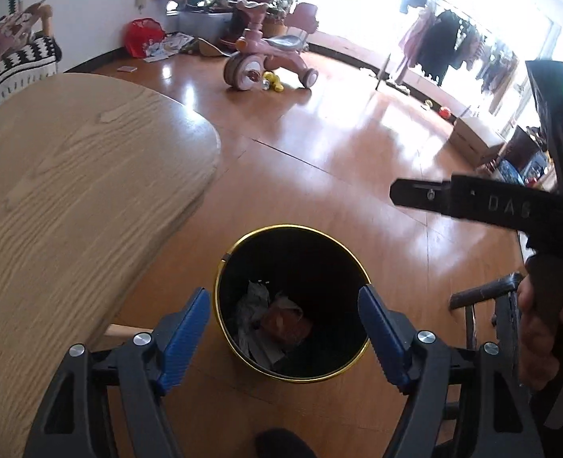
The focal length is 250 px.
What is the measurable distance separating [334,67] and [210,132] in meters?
2.572

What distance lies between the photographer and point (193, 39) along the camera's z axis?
5.461ft

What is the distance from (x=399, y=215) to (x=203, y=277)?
2.517 ft

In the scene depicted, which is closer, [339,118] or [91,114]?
[91,114]

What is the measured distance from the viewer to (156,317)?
494 millimetres

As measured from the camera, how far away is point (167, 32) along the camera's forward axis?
162.1 cm

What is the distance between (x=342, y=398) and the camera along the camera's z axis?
1.552 feet

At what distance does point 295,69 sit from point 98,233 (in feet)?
5.450

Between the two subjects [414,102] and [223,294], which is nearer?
[223,294]

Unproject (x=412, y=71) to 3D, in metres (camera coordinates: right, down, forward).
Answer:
(1.529, -1.832, 2.125)

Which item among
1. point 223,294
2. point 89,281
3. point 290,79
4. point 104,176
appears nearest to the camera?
point 89,281

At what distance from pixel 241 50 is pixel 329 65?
1.475m

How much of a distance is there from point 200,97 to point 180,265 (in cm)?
95.3

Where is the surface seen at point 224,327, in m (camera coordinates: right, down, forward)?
(-0.072, 0.125, 0.288)

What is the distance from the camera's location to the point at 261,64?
1.194 m

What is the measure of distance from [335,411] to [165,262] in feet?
1.841

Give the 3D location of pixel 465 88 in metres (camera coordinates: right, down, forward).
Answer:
(2.163, -1.645, 1.922)

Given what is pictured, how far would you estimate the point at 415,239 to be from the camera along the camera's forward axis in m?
0.853

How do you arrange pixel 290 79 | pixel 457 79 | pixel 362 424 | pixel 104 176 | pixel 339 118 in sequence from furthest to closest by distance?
1. pixel 457 79
2. pixel 290 79
3. pixel 339 118
4. pixel 362 424
5. pixel 104 176

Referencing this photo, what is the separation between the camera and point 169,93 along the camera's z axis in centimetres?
109.3

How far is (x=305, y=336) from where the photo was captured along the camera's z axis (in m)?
0.499

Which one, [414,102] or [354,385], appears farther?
[414,102]

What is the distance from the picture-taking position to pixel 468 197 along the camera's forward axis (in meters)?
0.089
